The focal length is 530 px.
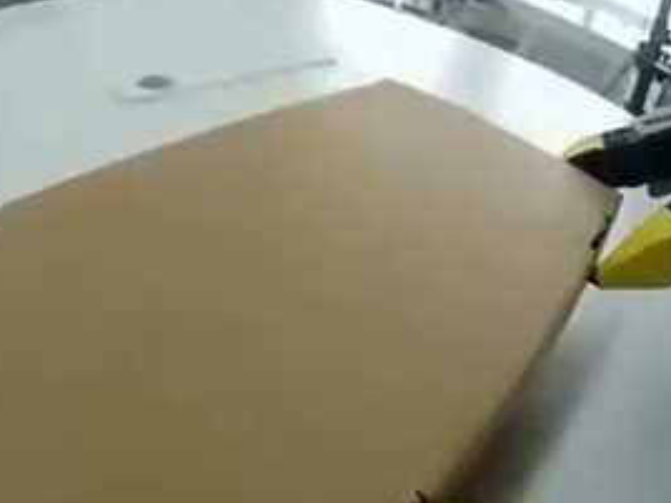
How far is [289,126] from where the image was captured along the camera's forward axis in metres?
0.226

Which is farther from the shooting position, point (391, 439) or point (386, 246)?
point (386, 246)

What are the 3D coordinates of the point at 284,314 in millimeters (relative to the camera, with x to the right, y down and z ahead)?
(-13, 16, 139)

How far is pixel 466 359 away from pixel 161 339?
0.081m

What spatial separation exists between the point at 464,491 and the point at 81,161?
0.331 metres

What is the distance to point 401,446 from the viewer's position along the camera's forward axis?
0.375 feet

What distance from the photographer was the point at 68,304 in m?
0.122

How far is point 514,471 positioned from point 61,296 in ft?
0.666

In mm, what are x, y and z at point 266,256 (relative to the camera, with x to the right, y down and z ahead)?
(-20, 1, 155)

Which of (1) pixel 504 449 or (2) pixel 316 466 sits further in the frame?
(1) pixel 504 449

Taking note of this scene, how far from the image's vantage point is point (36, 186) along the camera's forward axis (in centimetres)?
32.0

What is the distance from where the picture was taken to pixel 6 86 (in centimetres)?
46.3

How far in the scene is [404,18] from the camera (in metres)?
0.995

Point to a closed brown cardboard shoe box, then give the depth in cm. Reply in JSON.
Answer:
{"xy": [214, 361], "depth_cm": 12.0}

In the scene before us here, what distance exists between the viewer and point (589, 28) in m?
1.980

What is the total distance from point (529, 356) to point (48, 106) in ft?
1.489

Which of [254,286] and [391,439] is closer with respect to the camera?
[391,439]

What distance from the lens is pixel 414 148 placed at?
23.3 centimetres
